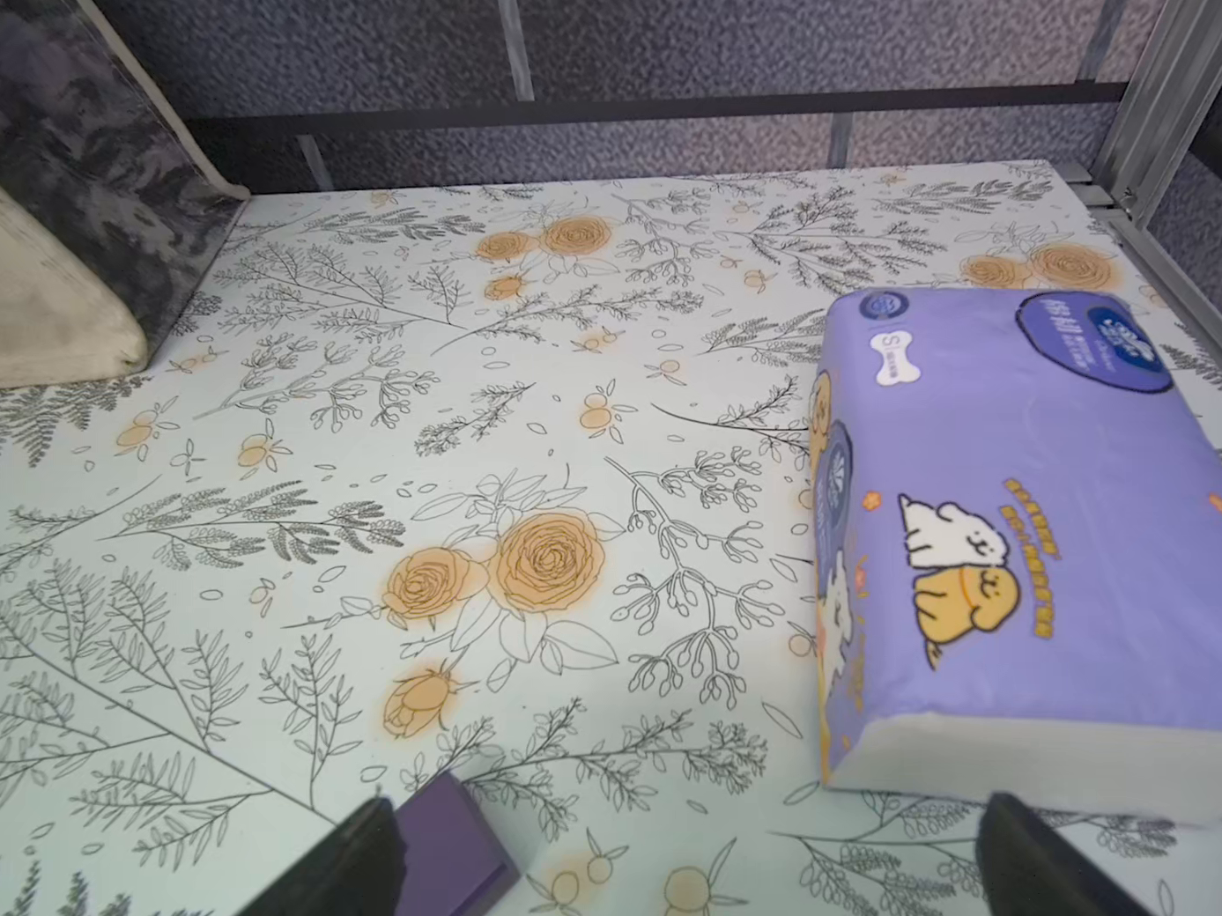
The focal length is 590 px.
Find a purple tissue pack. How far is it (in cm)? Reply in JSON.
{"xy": [1070, 646], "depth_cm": 12.2}
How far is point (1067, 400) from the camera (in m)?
0.157
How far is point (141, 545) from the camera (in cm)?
21.8
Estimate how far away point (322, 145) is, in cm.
39.2
